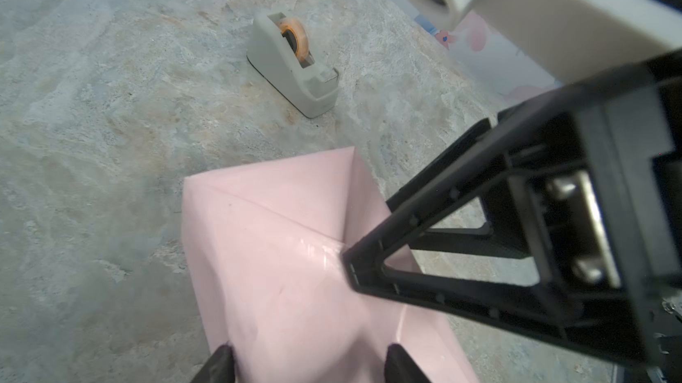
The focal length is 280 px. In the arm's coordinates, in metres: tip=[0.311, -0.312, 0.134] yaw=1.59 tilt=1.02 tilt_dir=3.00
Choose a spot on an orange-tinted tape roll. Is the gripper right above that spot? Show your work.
Orange-tinted tape roll: at (290, 25)
Spot straight below the gripper: (310, 359)
Error right in the picture ~ -0.003 m
Error up in the picture ~ 0.306 m
Picture right, in the arm's axes = (cos(yaw), sin(yaw)) = (cos(1.59), sin(1.59)) = (-0.019, 1.000)
Picture up, in the arm's axes = (-sin(yaw), cos(yaw)) = (-1.000, -0.019)
Move = error right * picture right + error up * picture up = -0.003 * (-0.019, 1.000) + 0.306 * (-1.000, -0.019) = (-0.306, -0.009) m
New position = tip + move = (0.311, -0.312) + (-0.306, -0.009) = (0.005, -0.321) m
Length of the move = sqrt((-0.306)**2 + (-0.009)**2) = 0.306 m
Lined up (within 0.02 m)? 0.306 >= 0.02, so no
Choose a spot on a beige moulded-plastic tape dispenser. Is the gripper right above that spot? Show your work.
Beige moulded-plastic tape dispenser: at (303, 79)
Spot straight below the gripper: (310, 359)
Error right in the picture ~ 0.019 m, ignoring height (the point only appears left of the landing spot because of the viewpoint)
Error up in the picture ~ 0.264 m
Picture right, in the arm's axes = (cos(yaw), sin(yaw)) = (cos(1.59), sin(1.59)) = (-0.019, 1.000)
Picture up, in the arm's axes = (-sin(yaw), cos(yaw)) = (-1.000, -0.019)
Move = error right * picture right + error up * picture up = 0.019 * (-0.019, 1.000) + 0.264 * (-1.000, -0.019) = (-0.264, 0.014) m
New position = tip + move = (0.311, -0.312) + (-0.264, 0.014) = (0.047, -0.298) m
Length of the move = sqrt((-0.264)**2 + 0.014**2) = 0.264 m
Lined up (within 0.02 m)? 0.264 >= 0.02, so no
